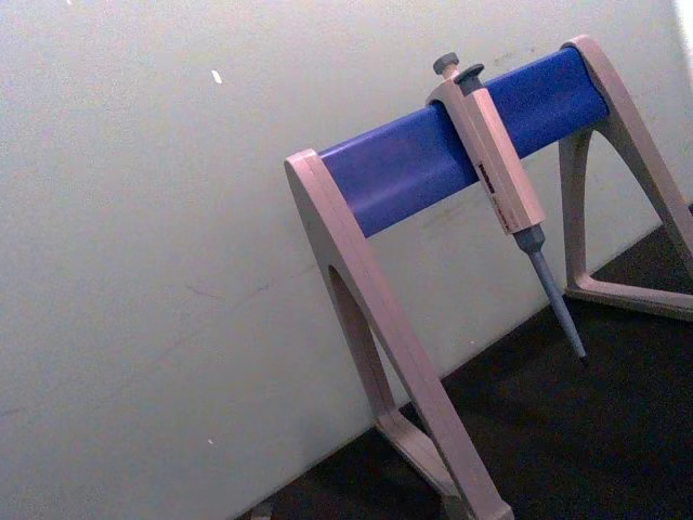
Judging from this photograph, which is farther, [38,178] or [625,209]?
[625,209]

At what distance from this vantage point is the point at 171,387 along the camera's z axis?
0.373 metres

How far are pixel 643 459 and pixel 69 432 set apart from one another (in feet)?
1.344

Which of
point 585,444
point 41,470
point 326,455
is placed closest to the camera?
point 585,444

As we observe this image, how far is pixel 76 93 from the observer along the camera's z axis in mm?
307

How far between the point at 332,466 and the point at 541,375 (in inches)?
6.91

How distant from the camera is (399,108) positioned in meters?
0.392

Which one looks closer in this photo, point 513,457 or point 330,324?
point 513,457

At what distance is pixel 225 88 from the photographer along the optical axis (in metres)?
0.340

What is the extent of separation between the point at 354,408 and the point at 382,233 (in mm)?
182

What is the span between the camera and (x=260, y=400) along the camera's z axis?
402mm

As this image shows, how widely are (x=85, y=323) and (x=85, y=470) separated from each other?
0.434 feet

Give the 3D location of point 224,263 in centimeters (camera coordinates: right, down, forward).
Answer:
(-10.7, 0.9, 36.8)

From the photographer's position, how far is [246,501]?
16.36 inches

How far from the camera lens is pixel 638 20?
1.516 feet

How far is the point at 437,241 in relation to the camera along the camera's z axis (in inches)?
16.94

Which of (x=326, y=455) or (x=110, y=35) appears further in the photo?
(x=326, y=455)

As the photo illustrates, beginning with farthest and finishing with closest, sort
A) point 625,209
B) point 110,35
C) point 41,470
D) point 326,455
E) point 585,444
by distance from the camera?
point 625,209, point 326,455, point 41,470, point 110,35, point 585,444

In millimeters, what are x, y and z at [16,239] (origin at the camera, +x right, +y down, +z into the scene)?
(-245, -10, 313)

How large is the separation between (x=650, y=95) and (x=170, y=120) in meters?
0.517

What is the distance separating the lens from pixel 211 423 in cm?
39.1

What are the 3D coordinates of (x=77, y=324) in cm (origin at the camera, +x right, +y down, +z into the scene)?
(-21.7, 5.7, 33.8)

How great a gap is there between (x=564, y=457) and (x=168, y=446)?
0.324 meters
